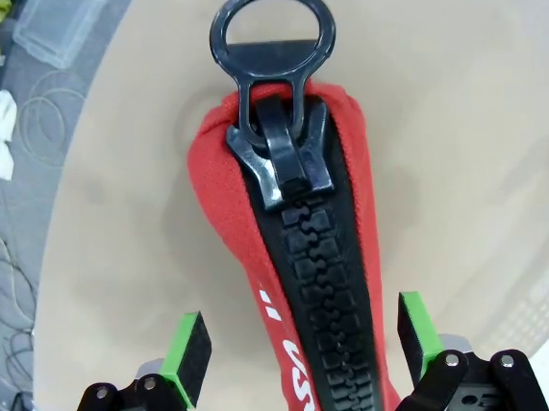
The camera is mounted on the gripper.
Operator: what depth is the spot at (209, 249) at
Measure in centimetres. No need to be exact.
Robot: Approximately 21 cm.
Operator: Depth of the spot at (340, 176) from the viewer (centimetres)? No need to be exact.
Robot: Somewhere near 10 cm.
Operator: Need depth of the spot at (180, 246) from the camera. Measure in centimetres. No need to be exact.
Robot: Somewhere near 21 cm.
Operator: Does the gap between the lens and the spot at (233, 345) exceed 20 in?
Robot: nope
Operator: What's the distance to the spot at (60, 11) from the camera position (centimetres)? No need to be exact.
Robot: It's about 89 cm away.
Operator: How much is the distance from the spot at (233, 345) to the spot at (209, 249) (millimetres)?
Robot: 80 mm or so.
